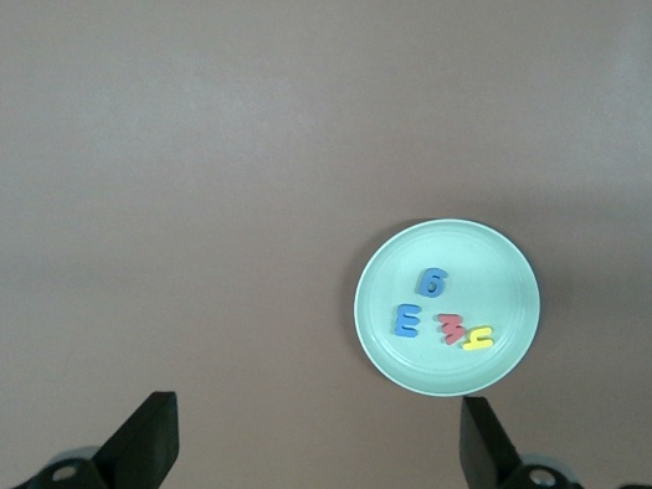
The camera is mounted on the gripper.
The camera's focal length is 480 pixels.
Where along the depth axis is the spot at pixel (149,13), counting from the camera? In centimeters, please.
50.9 cm
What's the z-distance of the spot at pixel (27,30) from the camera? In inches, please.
20.6 in
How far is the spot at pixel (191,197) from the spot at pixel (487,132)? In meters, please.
0.330 m
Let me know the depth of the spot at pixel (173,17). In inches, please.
20.0 in
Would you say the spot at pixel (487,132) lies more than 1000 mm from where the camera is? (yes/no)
no
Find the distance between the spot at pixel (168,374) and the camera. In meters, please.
0.582 m
